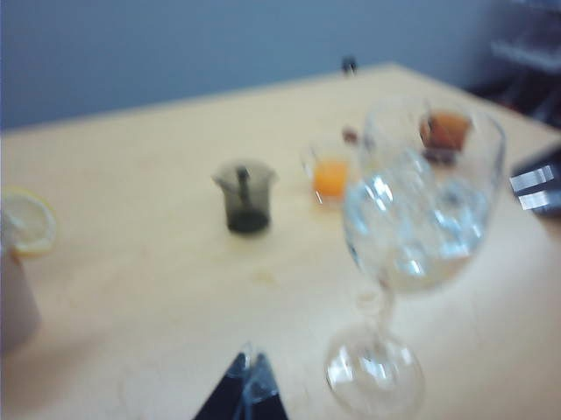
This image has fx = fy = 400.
Query: Pixel (429, 235) or pixel (169, 128): which one is nearer the camera?
Result: pixel (429, 235)
Query: In this picture, how far from the camera is pixel (532, 95)?
Result: 297.4 centimeters
Query: Depth to pixel (531, 234), please.
Result: 45.2 centimeters
Query: pixel (409, 289) vs pixel (84, 247), which is further away
Result: pixel (84, 247)
Query: Give an estimate of the distance between pixel (364, 48) and pixel (84, 247).
Result: 219.1 centimeters
Query: Tell me the distance from the viewpoint to pixel (364, 48).
Result: 227.6 centimeters
